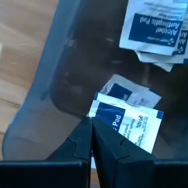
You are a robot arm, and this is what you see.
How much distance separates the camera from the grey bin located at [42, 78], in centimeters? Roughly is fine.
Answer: 16 centimeters
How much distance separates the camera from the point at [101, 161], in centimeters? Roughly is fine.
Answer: 8 centimeters
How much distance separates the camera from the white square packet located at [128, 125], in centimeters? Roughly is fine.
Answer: 13 centimeters
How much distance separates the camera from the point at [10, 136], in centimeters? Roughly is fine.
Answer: 18 centimeters
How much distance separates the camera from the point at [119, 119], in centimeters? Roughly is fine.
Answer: 13 centimeters
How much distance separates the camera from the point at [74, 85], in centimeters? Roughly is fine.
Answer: 16 centimeters
